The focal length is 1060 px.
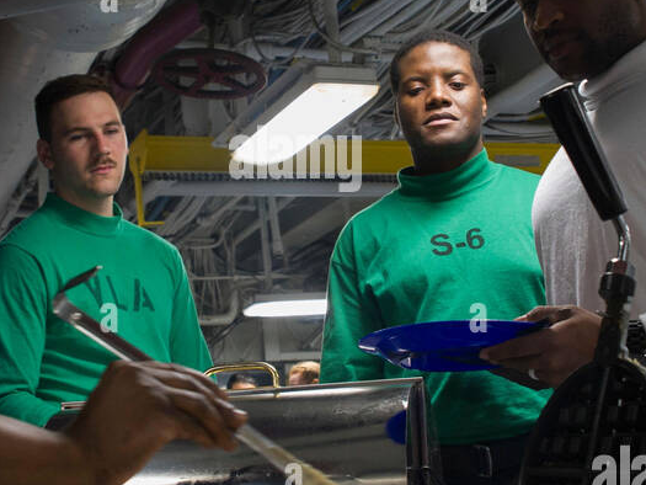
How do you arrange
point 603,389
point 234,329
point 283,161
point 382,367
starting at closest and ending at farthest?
point 603,389, point 382,367, point 283,161, point 234,329

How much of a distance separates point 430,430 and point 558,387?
63 cm

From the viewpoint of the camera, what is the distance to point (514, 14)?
6.04 metres

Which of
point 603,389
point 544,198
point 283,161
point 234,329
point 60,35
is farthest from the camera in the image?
point 234,329

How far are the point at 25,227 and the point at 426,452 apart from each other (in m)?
1.42

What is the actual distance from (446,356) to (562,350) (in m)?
0.21

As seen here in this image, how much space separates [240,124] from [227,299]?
239 inches

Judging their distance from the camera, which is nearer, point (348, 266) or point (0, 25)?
point (348, 266)

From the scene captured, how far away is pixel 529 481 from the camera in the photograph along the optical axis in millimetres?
1166

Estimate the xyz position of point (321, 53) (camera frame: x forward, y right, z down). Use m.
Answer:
(6.20, -0.01, -1.11)

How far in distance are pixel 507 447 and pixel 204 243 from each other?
26.6 ft

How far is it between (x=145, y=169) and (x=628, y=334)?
17.2ft

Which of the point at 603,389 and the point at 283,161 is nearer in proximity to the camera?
the point at 603,389

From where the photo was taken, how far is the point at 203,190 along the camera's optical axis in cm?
664

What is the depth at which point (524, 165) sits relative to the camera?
6.94m

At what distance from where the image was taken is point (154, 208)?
8.81m

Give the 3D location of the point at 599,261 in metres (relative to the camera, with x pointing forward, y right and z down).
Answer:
(1.75, 0.45, 0.03)

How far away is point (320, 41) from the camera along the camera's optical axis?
20.0 feet

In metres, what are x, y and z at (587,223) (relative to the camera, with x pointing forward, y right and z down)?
(1.78, 0.44, -0.03)

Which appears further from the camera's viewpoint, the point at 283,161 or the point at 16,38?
the point at 283,161

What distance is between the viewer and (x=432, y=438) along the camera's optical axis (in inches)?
72.6

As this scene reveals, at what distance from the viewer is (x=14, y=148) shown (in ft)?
17.2

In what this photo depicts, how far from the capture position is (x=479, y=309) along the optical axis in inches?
94.4
